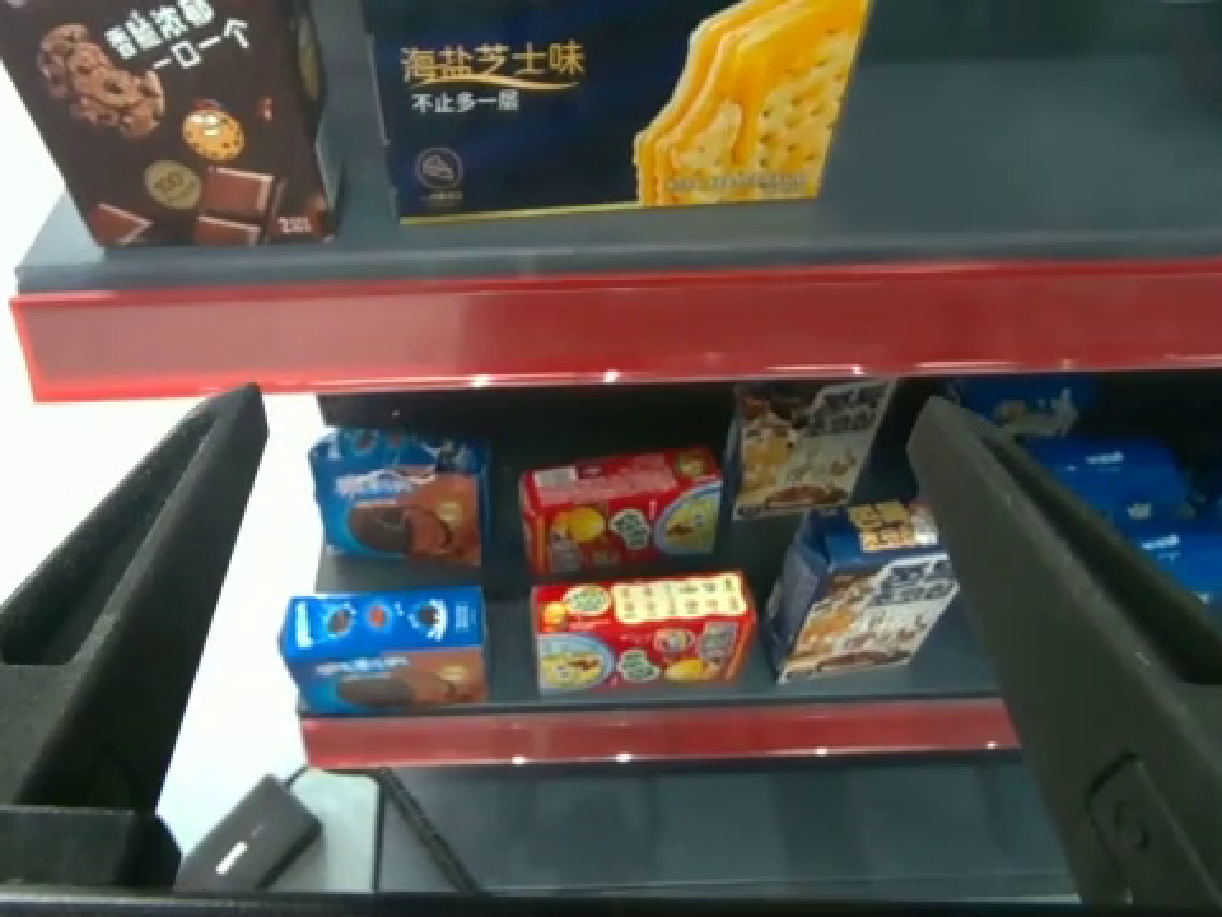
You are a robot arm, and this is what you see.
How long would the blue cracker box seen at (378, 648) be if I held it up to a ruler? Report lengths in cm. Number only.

12.9

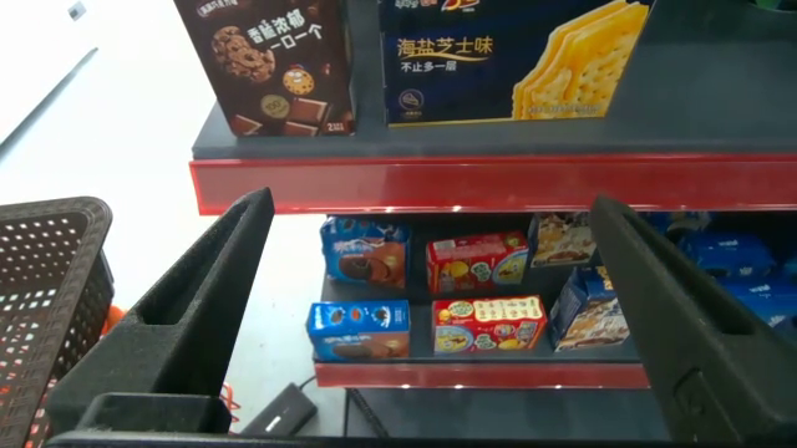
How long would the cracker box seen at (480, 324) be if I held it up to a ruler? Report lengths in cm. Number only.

14.6

